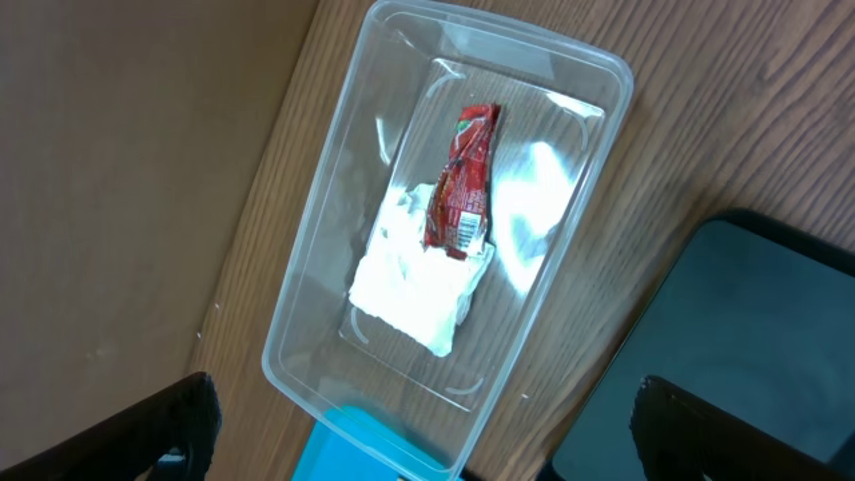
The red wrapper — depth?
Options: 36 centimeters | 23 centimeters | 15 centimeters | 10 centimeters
36 centimeters
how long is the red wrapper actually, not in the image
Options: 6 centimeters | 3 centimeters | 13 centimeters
13 centimeters
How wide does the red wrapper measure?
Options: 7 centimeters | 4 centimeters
4 centimeters
